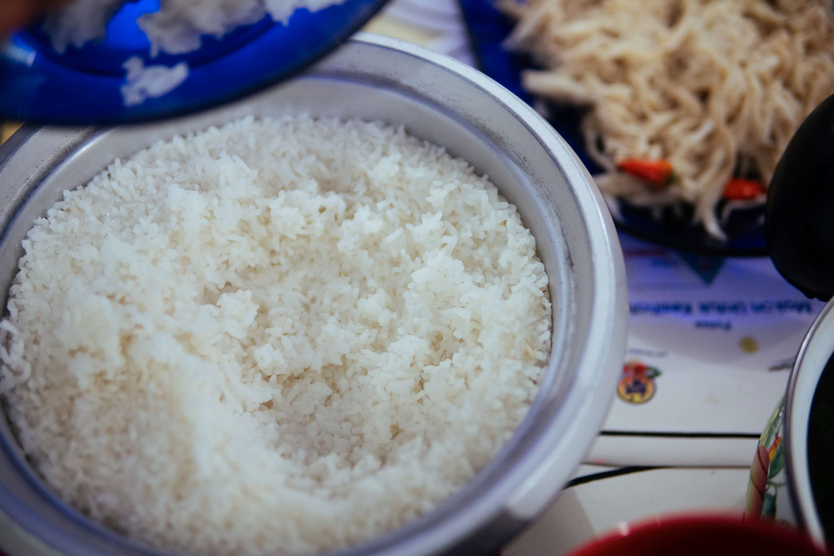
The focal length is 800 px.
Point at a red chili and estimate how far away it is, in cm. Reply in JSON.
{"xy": [649, 171], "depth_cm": 37.4}
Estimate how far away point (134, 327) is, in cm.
24.9
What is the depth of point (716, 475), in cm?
29.5
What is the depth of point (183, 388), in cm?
24.3
